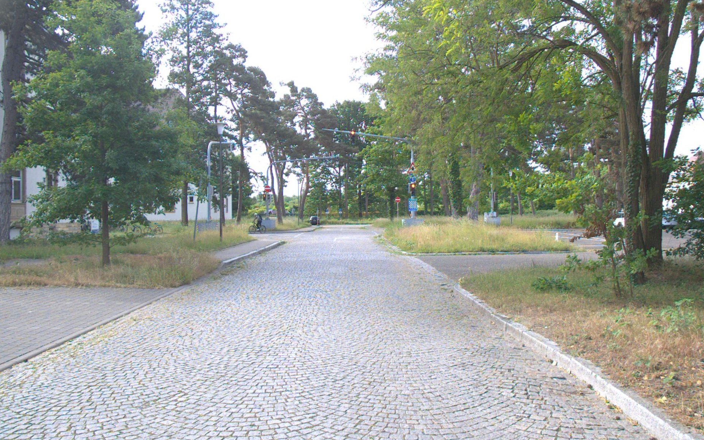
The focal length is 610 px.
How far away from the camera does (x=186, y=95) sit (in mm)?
59926

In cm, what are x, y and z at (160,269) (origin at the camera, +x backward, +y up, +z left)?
(-1516, -116, 469)

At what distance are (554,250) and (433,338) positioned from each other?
17.6 metres

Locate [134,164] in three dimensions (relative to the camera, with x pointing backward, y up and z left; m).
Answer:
(-16.33, 1.40, 5.74)

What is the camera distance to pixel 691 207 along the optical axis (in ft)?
35.0

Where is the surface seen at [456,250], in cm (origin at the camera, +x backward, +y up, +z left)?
(-2409, -114, -410)

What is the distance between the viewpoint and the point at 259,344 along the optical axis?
24.2 ft

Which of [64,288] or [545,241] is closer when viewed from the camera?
[64,288]

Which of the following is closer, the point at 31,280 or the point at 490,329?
the point at 490,329

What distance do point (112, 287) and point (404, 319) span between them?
26.1 ft

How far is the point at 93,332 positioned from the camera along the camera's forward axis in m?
9.16

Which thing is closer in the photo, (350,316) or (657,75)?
(350,316)

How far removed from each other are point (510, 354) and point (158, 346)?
408 cm

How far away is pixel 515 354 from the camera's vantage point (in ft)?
22.4

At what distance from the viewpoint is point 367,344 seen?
730cm

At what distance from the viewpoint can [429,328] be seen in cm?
839

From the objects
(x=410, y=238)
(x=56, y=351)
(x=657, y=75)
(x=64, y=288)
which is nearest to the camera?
(x=56, y=351)

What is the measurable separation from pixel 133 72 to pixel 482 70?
892 cm

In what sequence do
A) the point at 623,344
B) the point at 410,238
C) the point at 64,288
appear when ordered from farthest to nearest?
the point at 410,238 → the point at 64,288 → the point at 623,344

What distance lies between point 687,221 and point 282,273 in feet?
31.2

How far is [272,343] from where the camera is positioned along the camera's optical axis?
24.3 ft

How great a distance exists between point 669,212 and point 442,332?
5.74m

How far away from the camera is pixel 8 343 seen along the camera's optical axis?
816 cm
